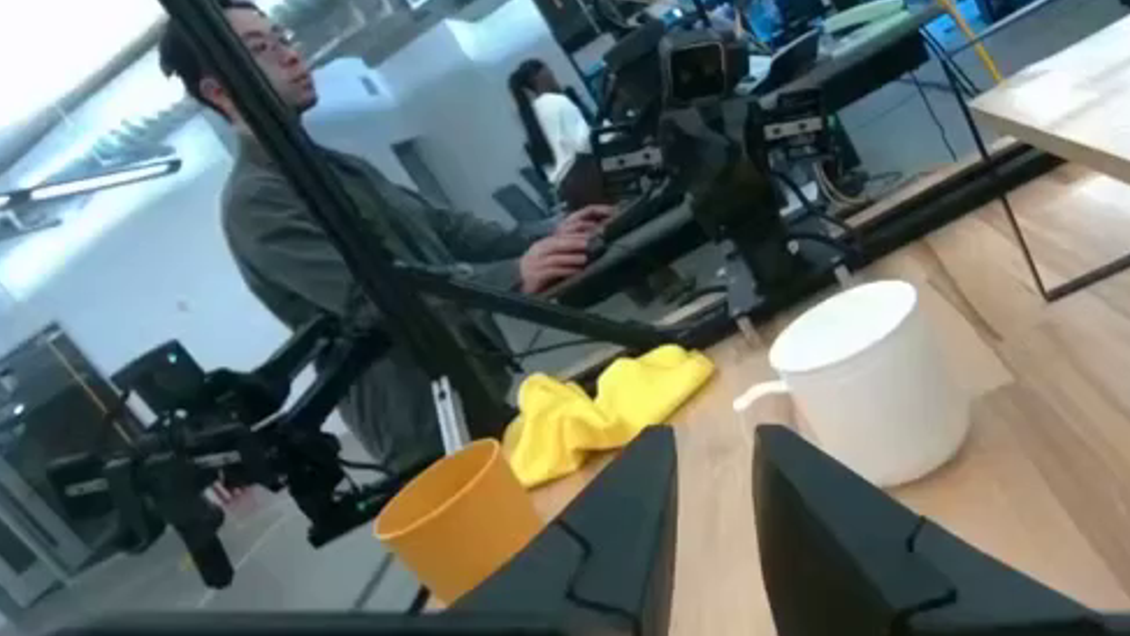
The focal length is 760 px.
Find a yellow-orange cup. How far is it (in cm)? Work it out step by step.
Position in the image: (455, 525)
Edges: (406, 563), (513, 477)
Apparent span = √((513 − 406)² + (563 − 477)²) = 137 px
Actual span ≈ 7.3 cm
Distance = focal length × actual span ÷ apparent span = 760 × 7.3 ÷ 137 = 40.5 cm
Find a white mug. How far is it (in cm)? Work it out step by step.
Position in the image: (868, 381)
Edges: (785, 327), (966, 424)
Apparent span = √((966 − 785)² + (424 − 327)²) = 205 px
Actual span ≈ 11.2 cm
Distance = focal length × actual span ÷ apparent span = 760 × 11.2 ÷ 205 = 41.5 cm
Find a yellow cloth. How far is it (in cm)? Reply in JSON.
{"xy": [569, 425], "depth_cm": 67.5}
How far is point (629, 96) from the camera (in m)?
0.63
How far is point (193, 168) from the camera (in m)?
4.53
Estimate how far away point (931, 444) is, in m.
0.41
